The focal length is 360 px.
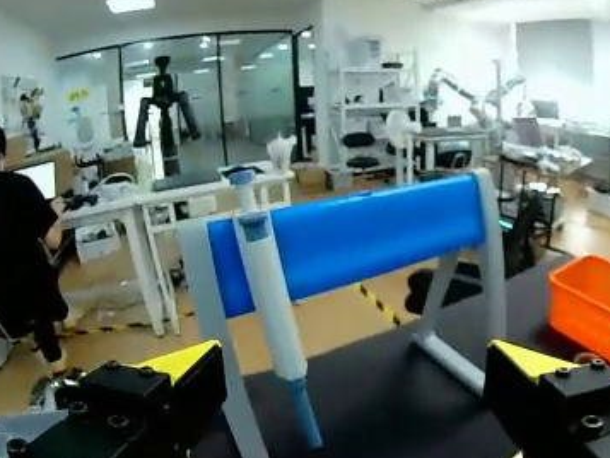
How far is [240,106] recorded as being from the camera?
5.619 meters

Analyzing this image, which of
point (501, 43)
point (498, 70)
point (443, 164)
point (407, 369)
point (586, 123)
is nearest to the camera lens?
point (407, 369)

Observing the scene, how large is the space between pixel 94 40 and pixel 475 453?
6.203 m

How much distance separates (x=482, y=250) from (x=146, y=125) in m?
3.038

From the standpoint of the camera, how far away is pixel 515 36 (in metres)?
4.924

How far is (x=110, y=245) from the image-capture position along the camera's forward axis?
9.597 ft

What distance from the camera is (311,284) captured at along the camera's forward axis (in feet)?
0.902

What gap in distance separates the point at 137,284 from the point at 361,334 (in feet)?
4.382

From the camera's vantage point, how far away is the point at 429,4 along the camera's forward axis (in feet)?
14.224

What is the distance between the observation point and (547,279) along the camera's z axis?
59.8cm

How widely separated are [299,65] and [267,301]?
6.039 meters

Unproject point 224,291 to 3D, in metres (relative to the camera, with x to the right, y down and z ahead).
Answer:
(-0.057, 0.044, 0.251)

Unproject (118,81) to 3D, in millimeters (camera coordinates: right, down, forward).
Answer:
(-2958, -2214, 4764)

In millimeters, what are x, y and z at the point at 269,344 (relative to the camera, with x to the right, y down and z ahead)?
(-26, 80, 242)

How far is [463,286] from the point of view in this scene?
39.60 inches

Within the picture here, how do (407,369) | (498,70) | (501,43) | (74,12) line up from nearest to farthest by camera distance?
1. (407,369)
2. (498,70)
3. (74,12)
4. (501,43)

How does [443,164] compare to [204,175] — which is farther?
[443,164]

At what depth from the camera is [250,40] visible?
530.1cm

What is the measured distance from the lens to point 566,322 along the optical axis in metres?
0.435

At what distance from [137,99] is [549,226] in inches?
220.46

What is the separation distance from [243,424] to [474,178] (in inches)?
12.18

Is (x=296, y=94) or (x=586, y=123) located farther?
(x=296, y=94)

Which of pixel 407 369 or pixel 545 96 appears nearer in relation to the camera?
pixel 407 369
